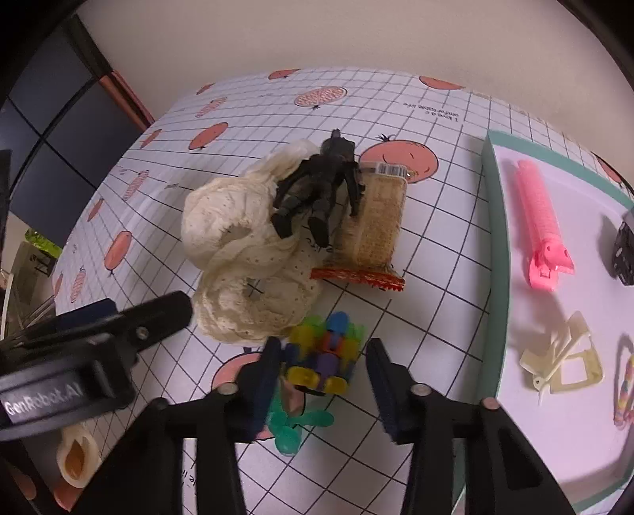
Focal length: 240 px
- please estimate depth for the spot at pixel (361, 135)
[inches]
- 8.3 in
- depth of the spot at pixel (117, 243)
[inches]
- 10.3 in
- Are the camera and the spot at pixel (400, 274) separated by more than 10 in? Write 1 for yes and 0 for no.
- 0
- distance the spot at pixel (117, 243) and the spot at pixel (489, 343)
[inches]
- 17.0 in
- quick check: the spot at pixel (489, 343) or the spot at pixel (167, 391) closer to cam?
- The spot at pixel (489, 343)
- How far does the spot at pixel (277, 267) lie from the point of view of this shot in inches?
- 5.7 in
